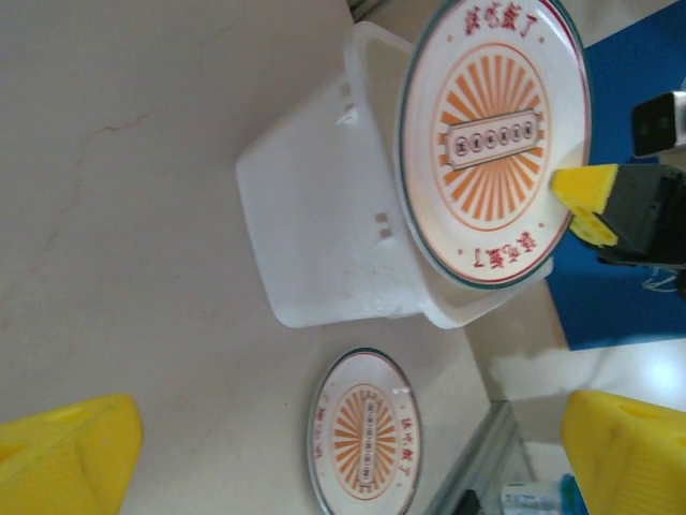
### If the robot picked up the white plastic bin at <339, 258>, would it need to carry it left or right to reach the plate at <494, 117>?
Right.

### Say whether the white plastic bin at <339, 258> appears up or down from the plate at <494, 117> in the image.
Down.

